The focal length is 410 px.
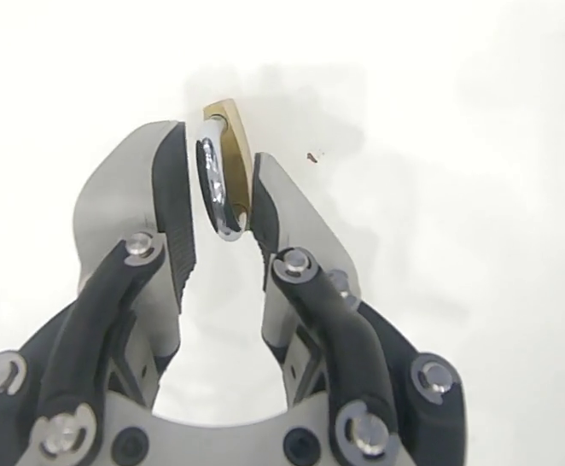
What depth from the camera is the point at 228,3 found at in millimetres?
142

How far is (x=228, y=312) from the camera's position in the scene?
192 mm

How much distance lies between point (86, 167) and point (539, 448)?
245 mm

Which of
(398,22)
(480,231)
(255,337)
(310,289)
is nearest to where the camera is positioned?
(310,289)

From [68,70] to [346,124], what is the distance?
0.378 ft

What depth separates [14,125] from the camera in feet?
0.52

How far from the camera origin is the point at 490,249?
0.18 meters

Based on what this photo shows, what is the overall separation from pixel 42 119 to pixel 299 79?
0.361 feet

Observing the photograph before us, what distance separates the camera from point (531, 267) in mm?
183

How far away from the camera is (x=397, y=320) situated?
192 mm

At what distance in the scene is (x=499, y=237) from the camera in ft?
0.58

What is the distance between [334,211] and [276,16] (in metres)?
0.08

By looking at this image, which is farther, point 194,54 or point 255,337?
point 255,337

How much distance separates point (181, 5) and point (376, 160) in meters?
0.10

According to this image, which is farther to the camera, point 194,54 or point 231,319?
point 231,319

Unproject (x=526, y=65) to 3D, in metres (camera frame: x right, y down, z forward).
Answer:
(0.091, -0.062, 0.153)

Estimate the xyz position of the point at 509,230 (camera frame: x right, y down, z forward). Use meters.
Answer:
(0.091, -0.002, 0.177)

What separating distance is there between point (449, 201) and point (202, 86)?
10.9 cm

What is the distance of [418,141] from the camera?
16.3cm

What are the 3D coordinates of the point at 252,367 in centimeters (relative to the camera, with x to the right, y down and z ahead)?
(-1.5, 6.3, 20.3)

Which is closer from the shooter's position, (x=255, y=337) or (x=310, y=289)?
(x=310, y=289)

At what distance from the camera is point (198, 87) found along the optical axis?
154 mm

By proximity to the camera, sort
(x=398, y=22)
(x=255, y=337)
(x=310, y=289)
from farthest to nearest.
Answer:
(x=255, y=337)
(x=398, y=22)
(x=310, y=289)
